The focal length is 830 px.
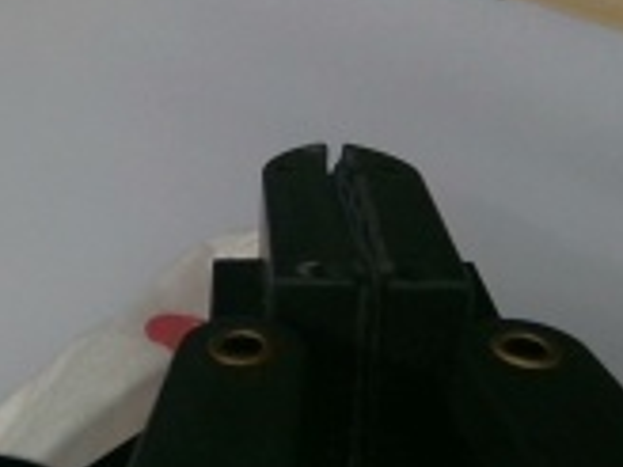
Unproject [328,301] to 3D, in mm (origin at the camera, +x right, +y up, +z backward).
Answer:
(1, -6, -81)

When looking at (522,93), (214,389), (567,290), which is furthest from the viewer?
(522,93)

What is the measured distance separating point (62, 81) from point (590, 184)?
6.11 inches

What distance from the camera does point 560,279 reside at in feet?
0.636

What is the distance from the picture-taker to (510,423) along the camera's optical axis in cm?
6.6

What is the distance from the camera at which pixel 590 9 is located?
0.258 metres

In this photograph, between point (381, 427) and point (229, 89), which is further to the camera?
point (229, 89)

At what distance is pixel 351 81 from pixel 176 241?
6.6cm

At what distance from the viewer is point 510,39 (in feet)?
0.751

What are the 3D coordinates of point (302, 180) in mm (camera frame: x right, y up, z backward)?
(-1, 7, -110)

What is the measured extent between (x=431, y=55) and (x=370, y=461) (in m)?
0.165

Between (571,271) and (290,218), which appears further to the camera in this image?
(571,271)

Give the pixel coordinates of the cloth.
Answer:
(55,419)

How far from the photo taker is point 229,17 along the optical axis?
0.822 ft

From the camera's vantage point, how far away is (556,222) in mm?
201

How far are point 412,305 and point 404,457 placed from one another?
0.052 ft

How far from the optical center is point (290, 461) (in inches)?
2.43

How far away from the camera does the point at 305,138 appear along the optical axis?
0.224 metres
